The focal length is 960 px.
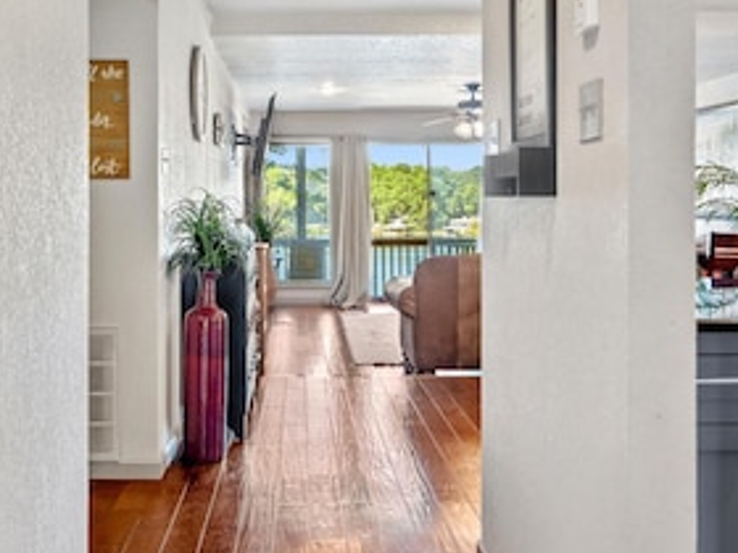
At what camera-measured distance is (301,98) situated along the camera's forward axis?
35.7 ft

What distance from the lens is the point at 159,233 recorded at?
163 inches

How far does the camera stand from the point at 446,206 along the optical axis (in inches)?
488

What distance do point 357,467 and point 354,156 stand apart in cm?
798

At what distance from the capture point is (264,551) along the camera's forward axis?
3261mm

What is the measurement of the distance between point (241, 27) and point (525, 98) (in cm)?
434

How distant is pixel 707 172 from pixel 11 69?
752 cm

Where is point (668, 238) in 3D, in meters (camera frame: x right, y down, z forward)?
(0.53, -0.07, 1.68)

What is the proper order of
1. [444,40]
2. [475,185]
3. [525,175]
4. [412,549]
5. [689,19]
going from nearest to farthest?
[689,19] → [525,175] → [412,549] → [444,40] → [475,185]

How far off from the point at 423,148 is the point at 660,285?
1063cm

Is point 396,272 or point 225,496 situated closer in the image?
point 225,496

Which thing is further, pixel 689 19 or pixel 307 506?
pixel 307 506

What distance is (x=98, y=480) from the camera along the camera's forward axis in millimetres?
4066

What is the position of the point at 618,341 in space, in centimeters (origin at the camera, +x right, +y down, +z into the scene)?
(45, 11, 175)

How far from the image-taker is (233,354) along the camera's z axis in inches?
182

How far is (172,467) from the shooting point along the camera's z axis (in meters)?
4.29

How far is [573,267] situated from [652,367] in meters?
0.41

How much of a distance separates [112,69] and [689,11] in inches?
117

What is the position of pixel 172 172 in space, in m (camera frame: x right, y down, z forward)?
(-0.94, -0.50, 4.54)

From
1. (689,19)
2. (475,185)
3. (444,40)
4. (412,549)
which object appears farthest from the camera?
(475,185)

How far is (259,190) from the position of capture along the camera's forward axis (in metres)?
10.5

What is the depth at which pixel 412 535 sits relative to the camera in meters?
3.43

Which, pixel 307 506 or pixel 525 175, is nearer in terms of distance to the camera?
pixel 525 175
